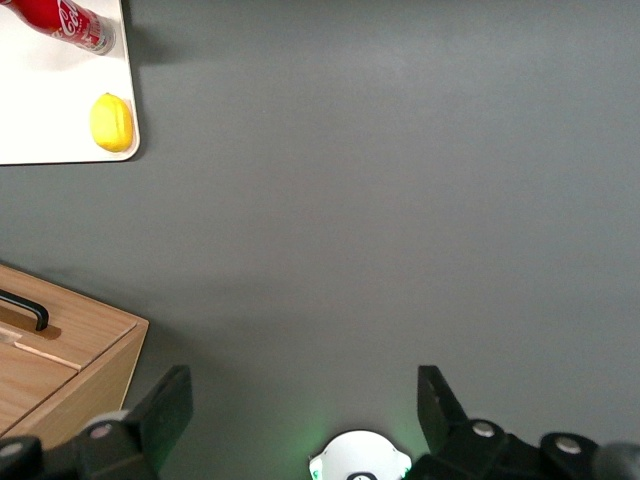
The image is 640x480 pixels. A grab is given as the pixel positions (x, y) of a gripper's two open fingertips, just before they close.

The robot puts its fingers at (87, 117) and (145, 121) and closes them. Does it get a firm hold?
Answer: Yes

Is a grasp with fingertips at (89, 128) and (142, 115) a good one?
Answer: Yes

